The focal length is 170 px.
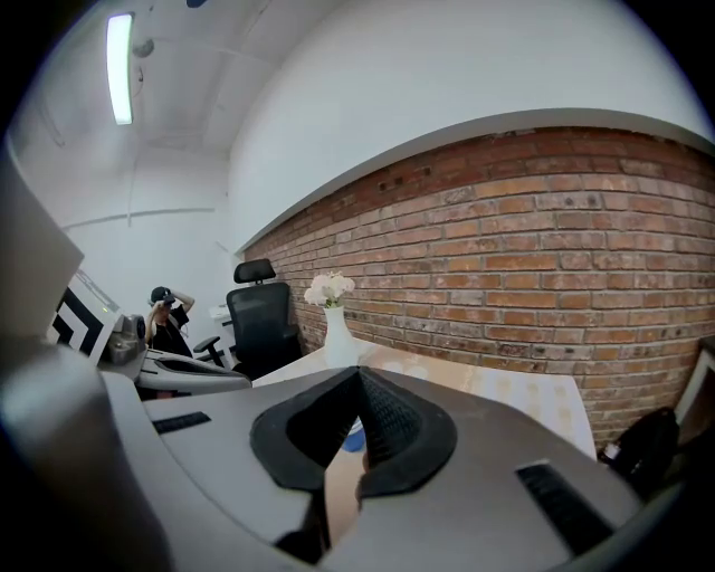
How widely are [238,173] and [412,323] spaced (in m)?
2.363

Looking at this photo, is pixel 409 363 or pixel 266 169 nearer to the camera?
pixel 409 363

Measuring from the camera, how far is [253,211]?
1278 millimetres

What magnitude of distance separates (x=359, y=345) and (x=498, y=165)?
0.794 m

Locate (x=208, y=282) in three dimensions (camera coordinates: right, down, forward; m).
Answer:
(-2.042, -0.034, 1.851)

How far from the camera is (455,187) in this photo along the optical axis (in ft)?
1.572

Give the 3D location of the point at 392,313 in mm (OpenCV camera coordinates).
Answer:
(150, 128, 733)

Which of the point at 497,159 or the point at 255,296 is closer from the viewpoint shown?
the point at 497,159

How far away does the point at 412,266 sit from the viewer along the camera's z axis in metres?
0.636

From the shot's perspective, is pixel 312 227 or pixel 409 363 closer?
pixel 409 363

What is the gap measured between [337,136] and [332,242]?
1.688 ft

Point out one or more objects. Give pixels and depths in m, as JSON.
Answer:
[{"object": "blue container", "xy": [353, 438], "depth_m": 0.222}]

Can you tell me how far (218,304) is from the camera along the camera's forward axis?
6.360ft

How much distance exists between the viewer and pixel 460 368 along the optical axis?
0.403 meters

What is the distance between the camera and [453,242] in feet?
1.723

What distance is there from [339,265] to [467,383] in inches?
29.81

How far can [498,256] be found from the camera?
17.21 inches

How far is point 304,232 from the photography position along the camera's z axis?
1.058 metres
